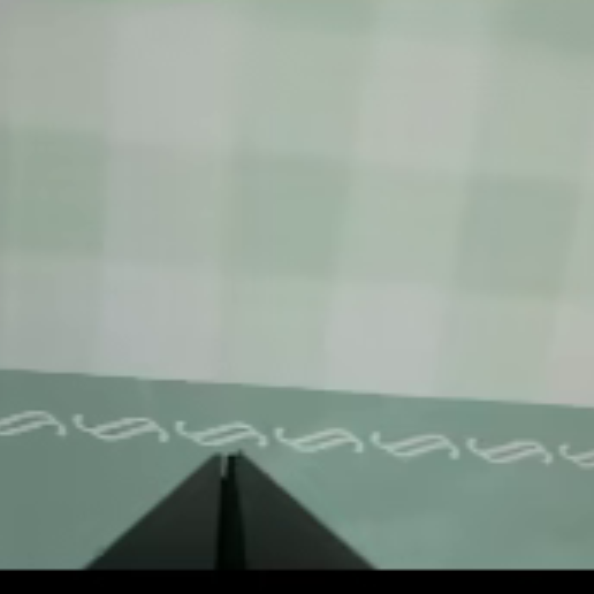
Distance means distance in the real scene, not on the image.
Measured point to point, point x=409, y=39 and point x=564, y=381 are 140 millimetres apart.
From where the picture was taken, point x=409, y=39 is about 271 millimetres away.
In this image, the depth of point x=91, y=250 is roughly 268 millimetres.
